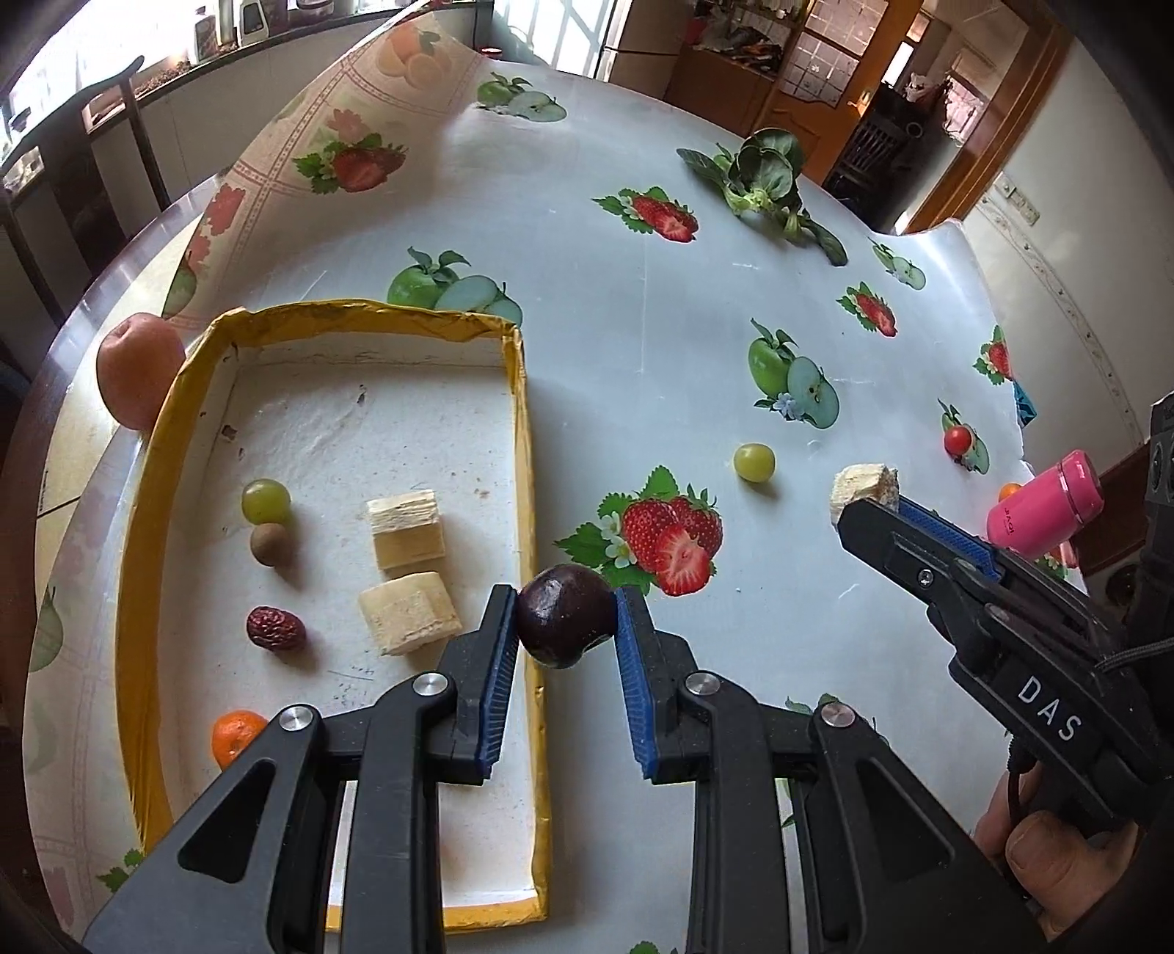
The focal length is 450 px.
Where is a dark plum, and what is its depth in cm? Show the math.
Position in the image: (569, 604)
Edges: (537, 576), (590, 648)
Size in pixels = sqrt((590 - 537)^2 + (648 - 576)^2) = 89 px
Real size ≈ 2.4 cm
Distance from the camera = focal length * real size / size in pixels = 450 * 2.4 / 89 = 12.1 cm
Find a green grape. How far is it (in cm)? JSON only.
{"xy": [263, 501], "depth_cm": 18.2}
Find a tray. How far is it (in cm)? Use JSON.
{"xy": [352, 402], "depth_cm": 23.4}
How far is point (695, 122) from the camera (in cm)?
36.7
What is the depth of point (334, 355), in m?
0.237
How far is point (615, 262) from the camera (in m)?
0.297
